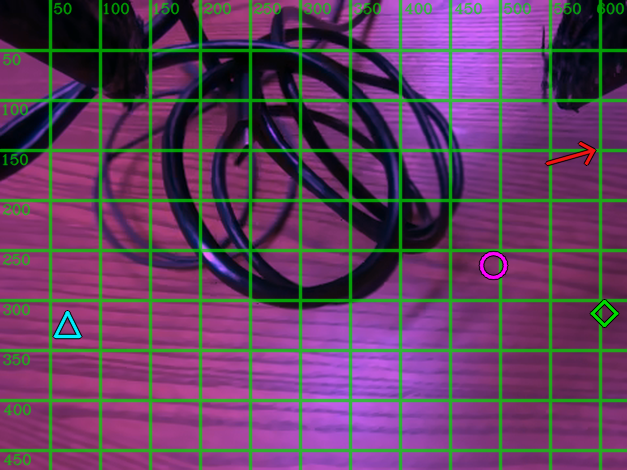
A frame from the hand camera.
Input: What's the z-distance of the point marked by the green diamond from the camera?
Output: Close to 18.4 centimeters.
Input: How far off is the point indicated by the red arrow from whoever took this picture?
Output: I'd say 20.3 centimeters.
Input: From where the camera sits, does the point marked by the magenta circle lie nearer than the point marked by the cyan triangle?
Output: yes
